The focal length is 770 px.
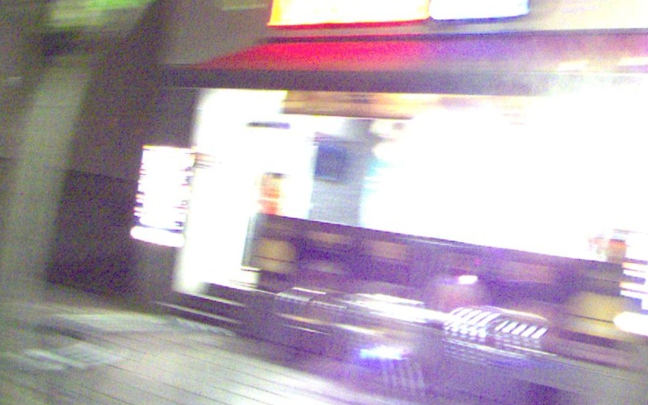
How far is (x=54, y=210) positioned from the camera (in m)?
14.4

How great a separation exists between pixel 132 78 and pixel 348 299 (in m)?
7.99

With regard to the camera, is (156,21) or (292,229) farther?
(156,21)

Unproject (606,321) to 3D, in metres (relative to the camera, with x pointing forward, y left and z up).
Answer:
(6.71, -2.57, -1.05)

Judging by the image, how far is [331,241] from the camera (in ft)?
29.9

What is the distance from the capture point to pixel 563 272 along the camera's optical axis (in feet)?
23.2

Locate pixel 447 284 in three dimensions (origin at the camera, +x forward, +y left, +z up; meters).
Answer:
(7.94, -1.28, -0.81)

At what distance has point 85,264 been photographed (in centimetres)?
1492

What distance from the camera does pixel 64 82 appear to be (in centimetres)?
486

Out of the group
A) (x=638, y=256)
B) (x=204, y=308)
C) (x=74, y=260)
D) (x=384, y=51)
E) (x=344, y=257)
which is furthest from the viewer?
(x=74, y=260)

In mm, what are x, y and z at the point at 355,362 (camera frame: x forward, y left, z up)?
(8549, -361, -1692)

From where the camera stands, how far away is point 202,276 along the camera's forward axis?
1089 cm

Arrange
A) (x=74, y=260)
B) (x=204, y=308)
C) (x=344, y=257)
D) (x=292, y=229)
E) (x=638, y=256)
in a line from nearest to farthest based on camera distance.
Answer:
(x=638, y=256) < (x=344, y=257) < (x=292, y=229) < (x=204, y=308) < (x=74, y=260)

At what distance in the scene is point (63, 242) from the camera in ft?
48.2

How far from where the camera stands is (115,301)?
11480 mm

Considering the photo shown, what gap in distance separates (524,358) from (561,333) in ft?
1.43

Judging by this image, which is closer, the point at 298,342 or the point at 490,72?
the point at 490,72

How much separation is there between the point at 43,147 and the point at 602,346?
4721mm

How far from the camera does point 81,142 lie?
48.1ft

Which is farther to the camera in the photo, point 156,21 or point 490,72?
point 156,21

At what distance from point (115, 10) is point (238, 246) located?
6707mm

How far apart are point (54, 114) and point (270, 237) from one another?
505cm

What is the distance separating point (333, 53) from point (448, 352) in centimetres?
325
